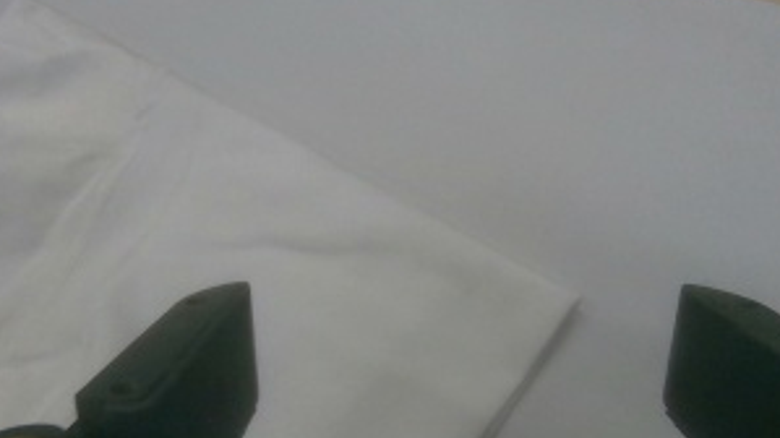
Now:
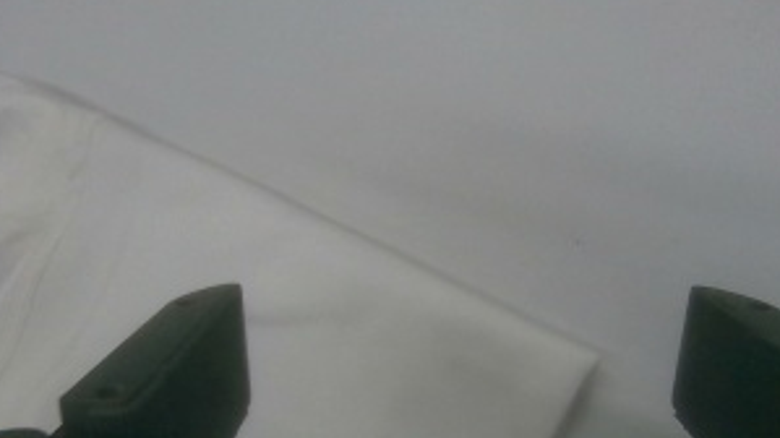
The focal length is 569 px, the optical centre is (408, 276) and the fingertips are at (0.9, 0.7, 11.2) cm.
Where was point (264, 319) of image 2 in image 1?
[295, 245]
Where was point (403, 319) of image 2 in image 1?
[416, 258]
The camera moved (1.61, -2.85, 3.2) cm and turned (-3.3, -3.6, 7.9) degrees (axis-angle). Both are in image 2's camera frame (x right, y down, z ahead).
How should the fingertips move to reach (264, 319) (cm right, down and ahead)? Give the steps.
Match in image 1: (295, 245)
Lens distortion: small
With the camera's turn undone = (295, 245) rotated by (3.3, 3.6, -7.9) degrees = (326, 226)
Shift in y = 226 − 319 = -93 px
Pixels from centre = 226 − 276 = -50 px
Depth = (focal length × move down − pixels from centre × move ahead) ÷ shift = (569 × (-2.85) − (-50) × 3.2) ÷ (-93) = (-1621.65 − (-160)) ÷ (-93) = -1461.65 ÷ (-93) = 15.7 cm
Right of the camera = (x − centre x) × depth ÷ focal length = (264 − 408) × 15.7 ÷ 569 = -4.0 cm
Down from the camera = (y − centre y) × depth ÷ focal length = (319 − 276) × 15.7 ÷ 569 = 1.2 cm
From the fingertips = (right, down, depth) − fingertips = (-4.0, 1.2, 15.7) − (0.9, 0.7, 11.2) = (-4.9, 0.5, 4.5) cm
Would the fingertips close on that exact spot? no
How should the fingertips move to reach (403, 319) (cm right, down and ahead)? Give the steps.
Match in image 1: (416, 258)
Lens distortion: small
With the camera's turn undone = (416, 258) rotated by (3.3, 3.6, -7.9) degrees = (447, 222)
Shift in y = 222 − 319 = -97 px
Pixels from centre = 222 − 276 = -54 px
Depth = (focal length × move down − pixels from centre × move ahead) ÷ shift = (569 × (-2.85) − (-54) × 3.2) ÷ (-97) = (-1621.65 − (-172.8)) ÷ (-97) = -1448.85 ÷ (-97) = 14.9 cm
Right of the camera = (x − centre x) × depth ÷ focal length = (403 − 408) × 14.9 ÷ 569 = -0.1 cm
Down from the camera = (y − centre y) × depth ÷ focal length = (319 − 276) × 14.9 ÷ 569 = 1.1 cm
From the fingertips = (right, down, depth) − fingertips = (-0.1, 1.1, 14.9) − (0.9, 0.7, 11.2) = (-1.0, 0.4, 3.7) cm
Would the fingertips close on that exact spot? no
